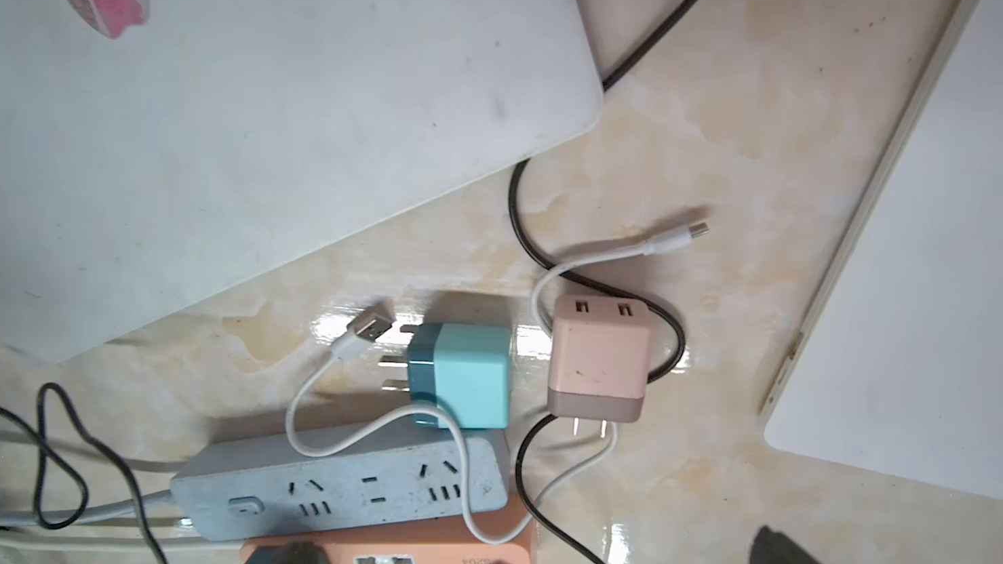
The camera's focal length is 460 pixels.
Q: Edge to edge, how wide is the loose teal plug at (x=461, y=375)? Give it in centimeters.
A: Approximately 4.6 cm.
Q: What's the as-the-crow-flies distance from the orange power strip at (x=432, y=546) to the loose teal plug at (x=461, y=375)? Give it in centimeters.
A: Looks like 9.7 cm.
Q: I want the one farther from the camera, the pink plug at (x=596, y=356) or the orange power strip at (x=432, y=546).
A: The orange power strip is farther.
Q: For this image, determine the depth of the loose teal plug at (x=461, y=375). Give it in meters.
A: It's roughly 0.202 m from the lens.
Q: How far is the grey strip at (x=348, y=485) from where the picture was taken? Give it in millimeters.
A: Approximately 230 mm.
